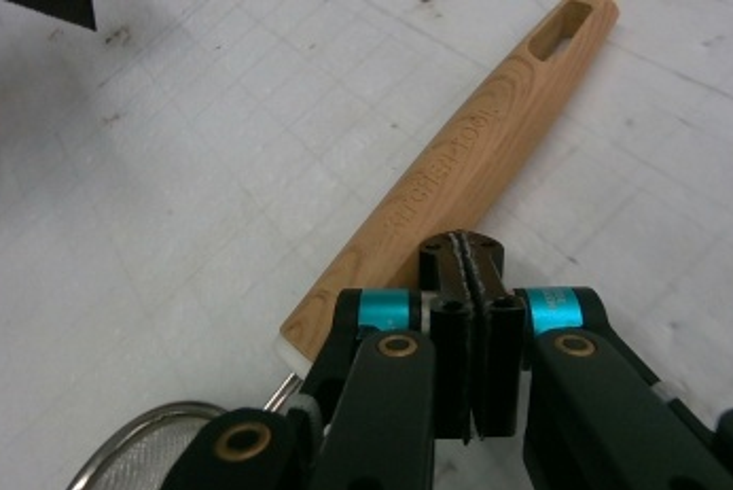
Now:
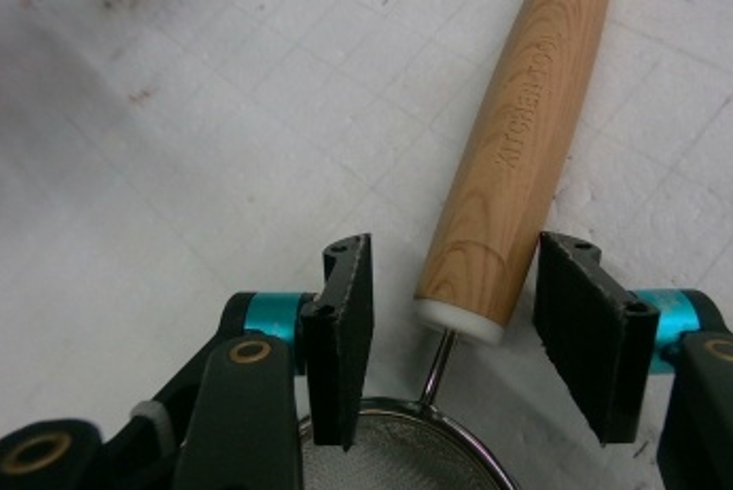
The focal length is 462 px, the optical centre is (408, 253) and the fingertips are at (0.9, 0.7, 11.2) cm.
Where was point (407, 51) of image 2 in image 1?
[319, 91]
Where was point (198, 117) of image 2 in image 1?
[148, 139]
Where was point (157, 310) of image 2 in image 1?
[79, 301]
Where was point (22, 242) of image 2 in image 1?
out of view
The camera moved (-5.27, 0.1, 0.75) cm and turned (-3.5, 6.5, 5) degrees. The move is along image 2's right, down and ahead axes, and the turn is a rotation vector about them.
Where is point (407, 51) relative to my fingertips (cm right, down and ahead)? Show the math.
Same point in image 1: (319, 91)
Lens distortion: small
Corrected for the turn = (319, 91) rotated by (3.5, -6.5, -5) degrees = (244, 64)
Disparity in x = 244 - 407 = -163 px
Pixels from centre = 244 - 408 = -164 px
Depth = (focal length * move right - pixels from centre * move ahead) / disparity = (462 * (-5.27) - (-164) * 0.75) / (-163) = (-2434.74 - (-123)) / (-163) = -2311.74 / (-163) = 14.2 cm
Right of the camera = (x - centre x) * depth / focal length = (407 - 408) * 14.2 / 462 = 0.0 cm
Down from the camera = (y - centre y) * depth / focal length = (51 - 253) * 14.2 / 462 = -6.2 cm
From the fingertips = (right, down, depth) - fingertips = (0.0, -6.2, 14.2) - (0.9, 0.7, 11.2) = (-0.9, -6.9, 3.0) cm
Is that point where the fingertips would close? no
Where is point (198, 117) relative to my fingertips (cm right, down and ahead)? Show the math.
Same point in image 1: (148, 139)
Lens distortion: small
Corrected for the turn = (148, 139) rotated by (3.5, -6.5, -5) degrees = (57, 126)
Disparity in x = 57 - 198 = -141 px
Pixels from centre = 57 - 408 = -351 px
Depth = (focal length * move right - pixels from centre * move ahead) / disparity = (462 * (-5.27) - (-351) * 0.75) / (-141) = (-2434.74 - (-263.25)) / (-141) = -2171.49 / (-141) = 15.4 cm
Right of the camera = (x - centre x) * depth / focal length = (198 - 408) * 15.4 / 462 = -7.0 cm
Down from the camera = (y - centre y) * depth / focal length = (117 - 253) * 15.4 / 462 = -4.5 cm
From the fingertips = (right, down, depth) - fingertips = (-7.0, -4.5, 15.4) - (0.9, 0.7, 11.2) = (-7.9, -5.2, 4.2) cm
Is that point where the fingertips would close? no
